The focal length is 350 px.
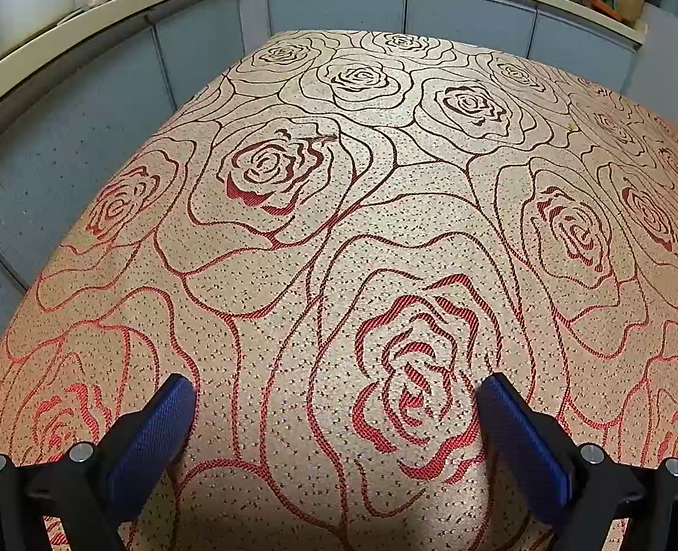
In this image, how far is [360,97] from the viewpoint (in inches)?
9.70

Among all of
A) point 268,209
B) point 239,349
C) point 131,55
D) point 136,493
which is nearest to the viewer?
point 136,493

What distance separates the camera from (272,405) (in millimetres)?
111

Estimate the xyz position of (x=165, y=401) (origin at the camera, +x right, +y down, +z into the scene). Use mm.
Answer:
(-52, 38, 92)

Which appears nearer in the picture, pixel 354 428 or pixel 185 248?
pixel 354 428

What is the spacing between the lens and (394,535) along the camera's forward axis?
0.084 m

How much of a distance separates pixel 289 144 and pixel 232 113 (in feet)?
0.236

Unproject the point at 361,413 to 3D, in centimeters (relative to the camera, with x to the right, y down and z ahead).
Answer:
(0.7, 4.6, 11.1)

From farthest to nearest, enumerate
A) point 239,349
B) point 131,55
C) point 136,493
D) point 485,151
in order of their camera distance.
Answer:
point 131,55 > point 485,151 > point 239,349 > point 136,493

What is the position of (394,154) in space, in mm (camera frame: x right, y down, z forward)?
(33, -71, 197)

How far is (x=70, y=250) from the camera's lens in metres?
0.155

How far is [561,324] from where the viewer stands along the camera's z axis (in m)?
0.128

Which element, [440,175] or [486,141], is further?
[486,141]

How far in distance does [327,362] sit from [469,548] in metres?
0.082

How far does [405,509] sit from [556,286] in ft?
0.379

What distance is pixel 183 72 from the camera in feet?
1.803

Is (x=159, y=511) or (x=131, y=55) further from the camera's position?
(x=131, y=55)

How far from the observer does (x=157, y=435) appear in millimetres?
82

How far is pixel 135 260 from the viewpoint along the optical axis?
150mm

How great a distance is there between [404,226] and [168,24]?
2.010 ft

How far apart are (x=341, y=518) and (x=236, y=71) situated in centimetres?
36.4

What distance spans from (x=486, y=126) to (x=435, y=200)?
10.7 cm

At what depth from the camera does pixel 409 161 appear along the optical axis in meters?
0.193
